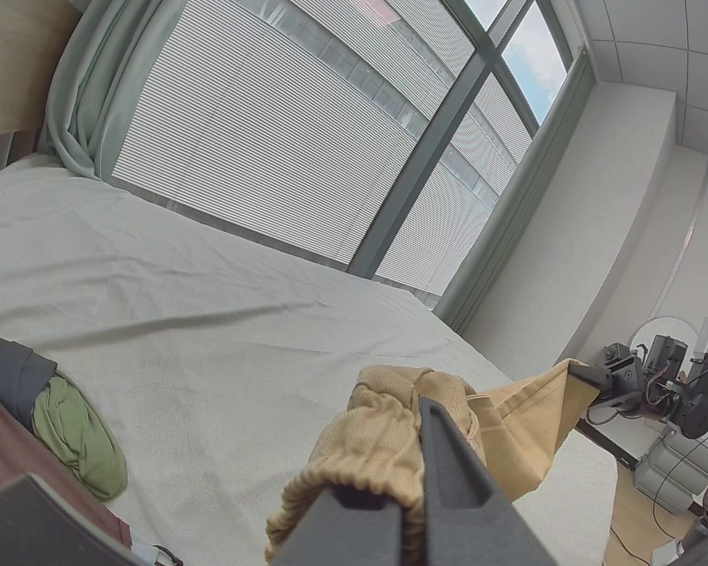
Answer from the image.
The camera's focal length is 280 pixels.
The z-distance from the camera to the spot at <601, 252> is 1.44 m.
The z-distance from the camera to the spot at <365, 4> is 0.90 m.
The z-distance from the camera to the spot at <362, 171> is 1.37 m.
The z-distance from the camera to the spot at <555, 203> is 1.74 m.
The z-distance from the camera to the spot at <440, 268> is 1.86 m.
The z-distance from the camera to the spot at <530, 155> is 1.63 m.
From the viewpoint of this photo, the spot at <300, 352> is 0.63 m away.
